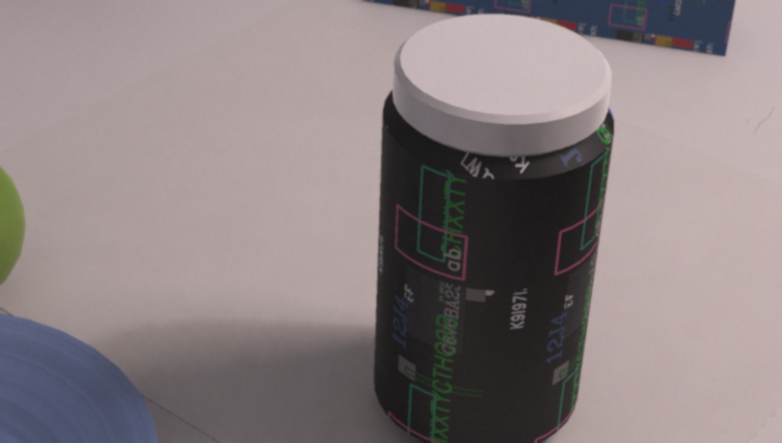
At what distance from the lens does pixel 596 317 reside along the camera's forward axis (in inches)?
23.68

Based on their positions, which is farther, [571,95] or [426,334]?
[426,334]

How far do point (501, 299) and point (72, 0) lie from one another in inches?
16.29

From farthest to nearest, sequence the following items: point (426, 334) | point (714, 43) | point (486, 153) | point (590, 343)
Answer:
point (714, 43)
point (590, 343)
point (426, 334)
point (486, 153)

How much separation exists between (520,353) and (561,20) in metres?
0.335

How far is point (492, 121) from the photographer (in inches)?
17.80

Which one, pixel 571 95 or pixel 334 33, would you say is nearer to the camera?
pixel 571 95

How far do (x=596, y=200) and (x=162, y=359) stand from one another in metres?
0.186

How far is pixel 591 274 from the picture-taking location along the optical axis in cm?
50.9

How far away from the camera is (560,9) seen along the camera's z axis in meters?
0.794

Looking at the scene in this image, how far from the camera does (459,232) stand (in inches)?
18.66

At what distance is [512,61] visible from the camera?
48.0 centimetres

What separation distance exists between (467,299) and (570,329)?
0.044 metres

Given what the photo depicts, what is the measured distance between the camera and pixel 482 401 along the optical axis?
51.2 cm

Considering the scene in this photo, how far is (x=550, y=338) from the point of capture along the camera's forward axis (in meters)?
0.504

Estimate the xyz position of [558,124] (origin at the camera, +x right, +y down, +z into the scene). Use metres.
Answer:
(0.051, -0.030, 0.456)

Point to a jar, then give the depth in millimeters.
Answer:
(489,227), 470 millimeters

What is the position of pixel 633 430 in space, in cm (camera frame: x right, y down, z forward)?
(8.9, 7.6, 54.8)
